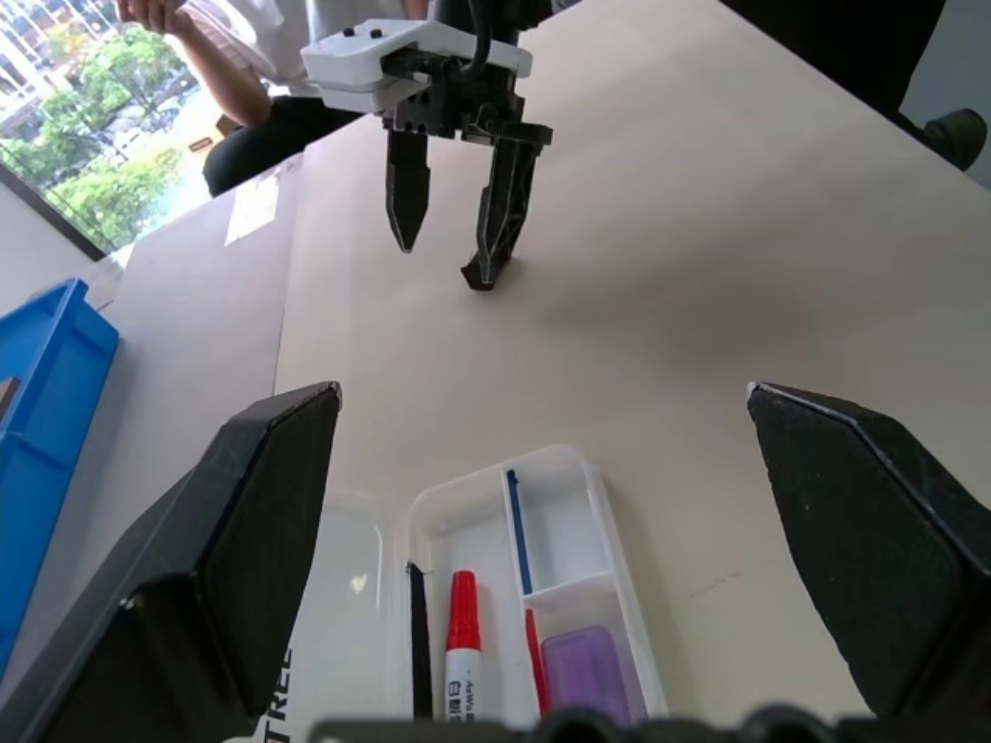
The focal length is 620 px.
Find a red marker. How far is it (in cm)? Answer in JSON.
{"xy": [460, 646], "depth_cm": 22.9}
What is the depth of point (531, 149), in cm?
30.1
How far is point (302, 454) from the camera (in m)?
0.086
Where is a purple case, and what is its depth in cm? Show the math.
Location: (584, 678)
Edges: (546, 685), (619, 671)
Apparent size = √((619 - 546)² + (685 - 671)²) = 74 px
Physical size ≈ 2.5 cm
Distance from the camera = focal length · physical size / apparent size = 620 · 2.5 / 74 = 20.9 cm
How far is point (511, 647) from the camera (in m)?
0.232
